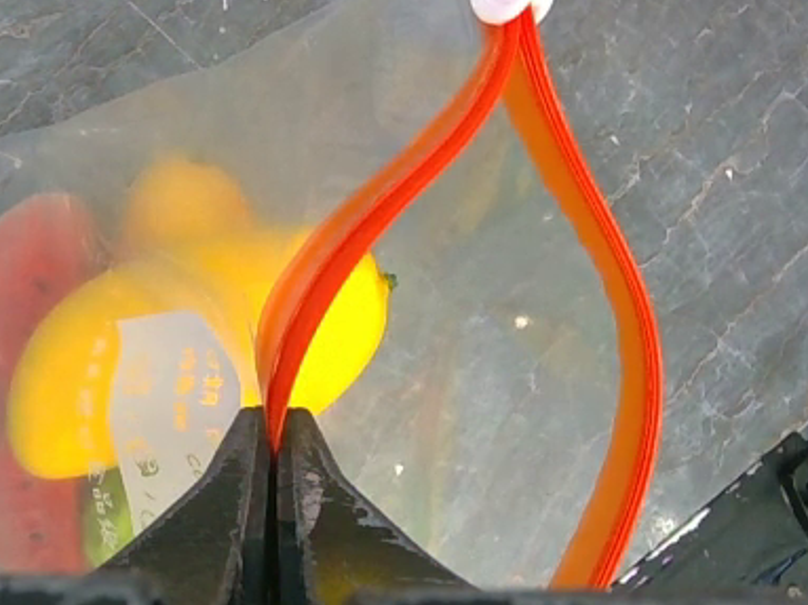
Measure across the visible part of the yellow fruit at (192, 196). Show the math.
Physical size ≈ 5.2 cm
Edges: (124, 211), (239, 186)
Size in pixels = √((239 - 124)² + (211 - 186)²) = 118 px
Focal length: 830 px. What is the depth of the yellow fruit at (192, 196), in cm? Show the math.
Distance from the camera = focal length · physical size / size in pixels = 830 · 5.2 / 118 = 36.6 cm
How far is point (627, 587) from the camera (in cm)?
43.7
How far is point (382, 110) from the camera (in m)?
0.389
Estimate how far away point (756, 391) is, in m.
0.463
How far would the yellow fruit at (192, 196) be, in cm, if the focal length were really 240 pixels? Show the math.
Distance from the camera = focal length · physical size / size in pixels = 240 · 5.2 / 118 = 10.6 cm
